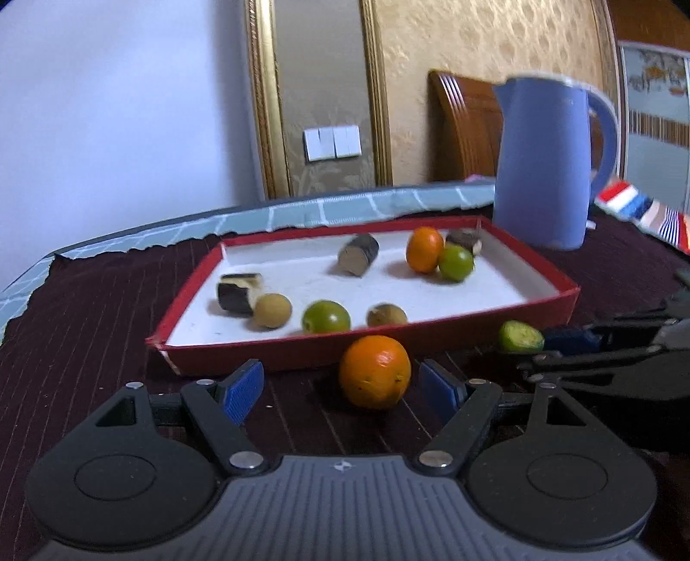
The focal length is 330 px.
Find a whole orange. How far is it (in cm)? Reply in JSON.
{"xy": [374, 371], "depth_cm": 16.0}
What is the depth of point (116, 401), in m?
0.077
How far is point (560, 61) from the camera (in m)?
1.205
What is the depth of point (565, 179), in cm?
32.1
